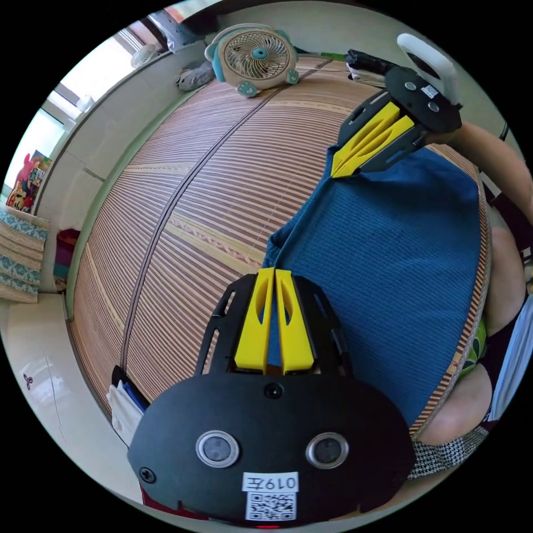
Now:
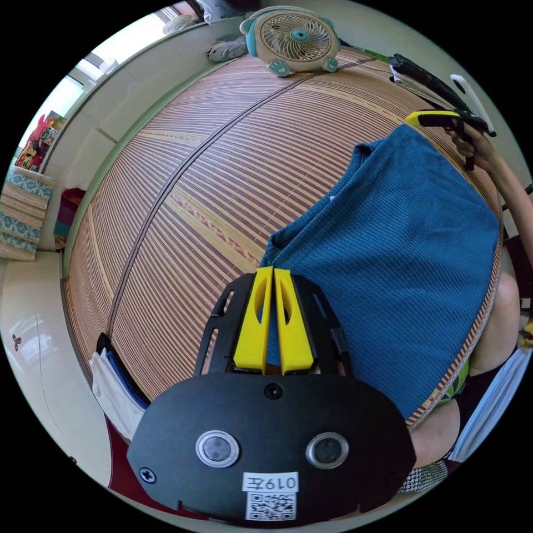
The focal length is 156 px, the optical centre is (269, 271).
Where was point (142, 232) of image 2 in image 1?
[147, 260]
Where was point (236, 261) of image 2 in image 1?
[239, 268]
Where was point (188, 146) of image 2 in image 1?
[178, 175]
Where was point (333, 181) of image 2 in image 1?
[315, 183]
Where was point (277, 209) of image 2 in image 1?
[270, 215]
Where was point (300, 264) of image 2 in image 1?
[299, 258]
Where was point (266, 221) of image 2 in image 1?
[262, 227]
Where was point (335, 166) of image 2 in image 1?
[314, 170]
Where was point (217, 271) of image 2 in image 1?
[223, 280]
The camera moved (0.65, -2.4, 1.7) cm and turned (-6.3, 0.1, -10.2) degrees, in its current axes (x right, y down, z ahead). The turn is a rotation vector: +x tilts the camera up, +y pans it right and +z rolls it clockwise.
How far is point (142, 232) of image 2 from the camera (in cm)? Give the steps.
Same point in image 1: (147, 260)
Lens distortion: too large to triangulate
Depth ≈ 27.7 cm
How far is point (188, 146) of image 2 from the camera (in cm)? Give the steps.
Same point in image 1: (178, 175)
Lens distortion: too large to triangulate
Depth ≈ 27.6 cm
